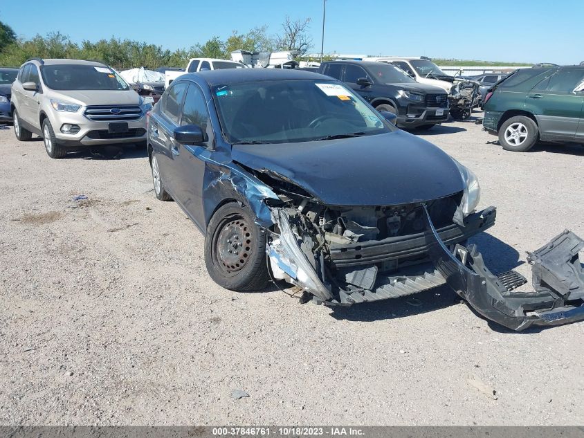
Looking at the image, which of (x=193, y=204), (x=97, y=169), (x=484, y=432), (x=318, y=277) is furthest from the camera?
(x=97, y=169)

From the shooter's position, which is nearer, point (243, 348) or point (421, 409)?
point (421, 409)

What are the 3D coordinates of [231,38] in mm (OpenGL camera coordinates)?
(-6348, 18928, -51464)

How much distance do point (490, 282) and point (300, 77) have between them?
292 centimetres

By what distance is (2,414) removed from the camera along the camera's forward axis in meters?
2.76

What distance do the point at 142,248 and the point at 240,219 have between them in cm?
167

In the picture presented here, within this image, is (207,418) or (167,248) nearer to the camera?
(207,418)

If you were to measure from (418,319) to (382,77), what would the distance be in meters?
11.0

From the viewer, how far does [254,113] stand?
15.1 ft

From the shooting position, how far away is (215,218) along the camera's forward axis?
13.9 ft

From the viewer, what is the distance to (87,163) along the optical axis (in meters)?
9.55

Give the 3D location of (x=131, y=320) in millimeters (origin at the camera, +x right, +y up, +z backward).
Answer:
(-1230, -775, -3769)

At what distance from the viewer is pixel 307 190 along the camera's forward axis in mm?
3484

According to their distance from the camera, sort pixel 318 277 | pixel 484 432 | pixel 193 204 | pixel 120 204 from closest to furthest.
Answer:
1. pixel 484 432
2. pixel 318 277
3. pixel 193 204
4. pixel 120 204

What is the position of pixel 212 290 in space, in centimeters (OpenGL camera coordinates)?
(-69, -61, -422)

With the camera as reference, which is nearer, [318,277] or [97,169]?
[318,277]

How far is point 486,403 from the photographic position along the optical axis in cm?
284

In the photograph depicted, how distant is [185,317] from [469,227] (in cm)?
236

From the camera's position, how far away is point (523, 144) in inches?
415

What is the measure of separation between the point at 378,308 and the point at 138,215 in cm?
364

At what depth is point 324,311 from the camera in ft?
12.7

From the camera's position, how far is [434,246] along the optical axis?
11.9ft

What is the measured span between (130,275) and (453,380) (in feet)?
9.66
